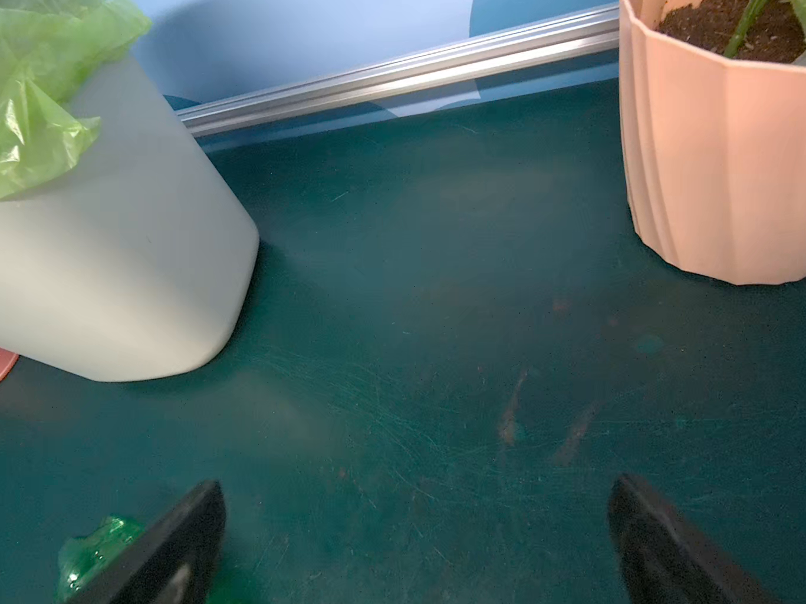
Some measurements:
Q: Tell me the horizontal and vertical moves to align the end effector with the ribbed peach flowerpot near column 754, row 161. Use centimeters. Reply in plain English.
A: 18.8 centimetres right and 4.2 centimetres up in the gripper's own frame.
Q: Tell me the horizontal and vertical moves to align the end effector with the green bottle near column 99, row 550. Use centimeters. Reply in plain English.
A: 22.2 centimetres left and 21.6 centimetres down in the gripper's own frame.
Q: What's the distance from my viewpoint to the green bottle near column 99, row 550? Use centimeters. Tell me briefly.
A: I'd estimate 29.3 centimetres.
